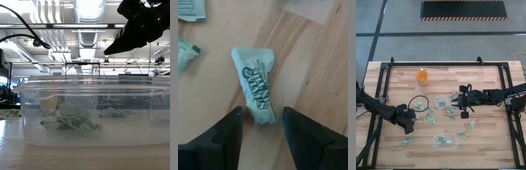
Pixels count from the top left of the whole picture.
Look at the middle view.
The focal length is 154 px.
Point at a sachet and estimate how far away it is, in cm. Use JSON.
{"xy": [255, 85], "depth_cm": 10.2}
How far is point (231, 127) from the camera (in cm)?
7.2
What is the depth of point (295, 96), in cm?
11.1
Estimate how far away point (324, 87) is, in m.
0.111
